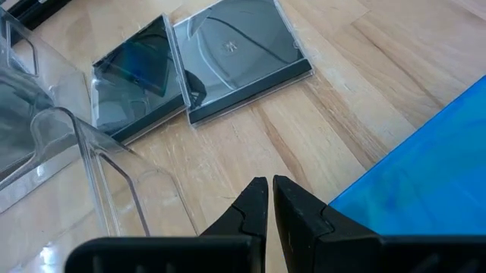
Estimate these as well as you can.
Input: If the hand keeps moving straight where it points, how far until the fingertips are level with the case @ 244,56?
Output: 17.0 centimetres
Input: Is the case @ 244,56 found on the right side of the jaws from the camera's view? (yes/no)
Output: No
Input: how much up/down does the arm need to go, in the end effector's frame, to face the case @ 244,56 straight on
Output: Up by 5.0 centimetres
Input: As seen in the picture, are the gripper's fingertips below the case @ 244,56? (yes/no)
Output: Yes
